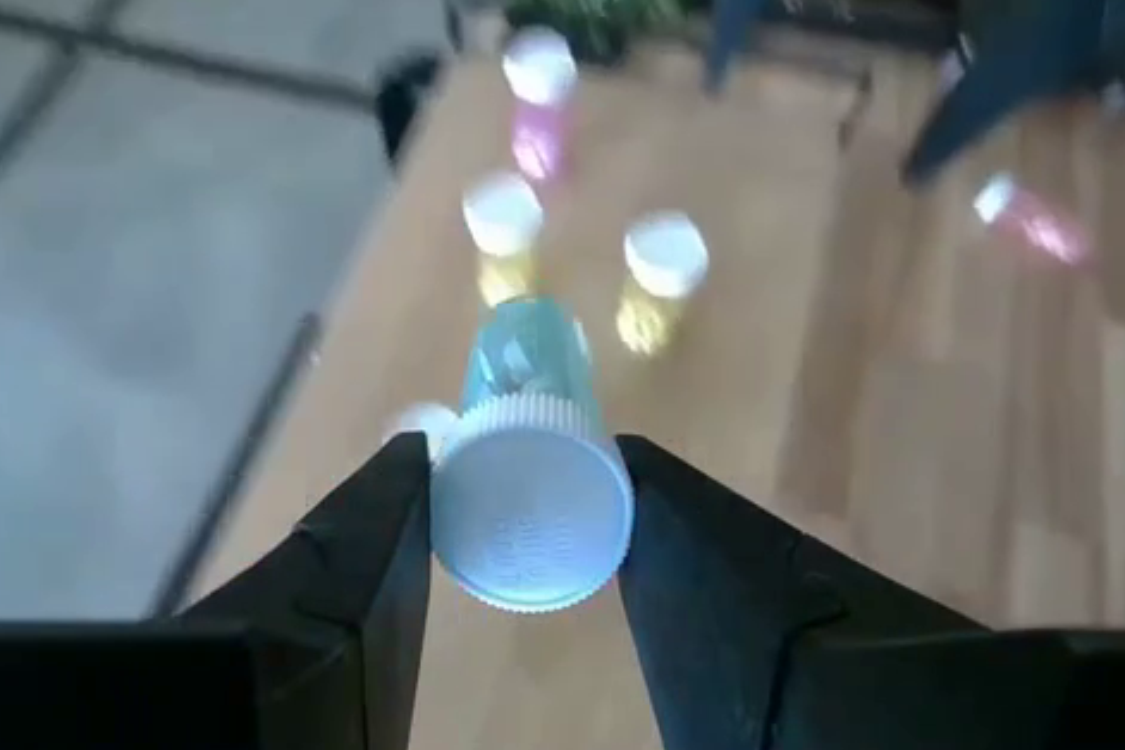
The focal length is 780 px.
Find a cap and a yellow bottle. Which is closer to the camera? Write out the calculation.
Cap: pixel (531, 476), depth ≈ 8.9 cm
Yellow bottle: pixel (662, 240), depth ≈ 27.6 cm
Depths: 8.9 < 27.6
Answer: cap
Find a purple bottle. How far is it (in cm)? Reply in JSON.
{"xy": [536, 65], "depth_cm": 31.8}
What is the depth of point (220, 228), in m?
1.56
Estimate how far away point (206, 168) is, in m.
1.63
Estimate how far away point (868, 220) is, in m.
0.51
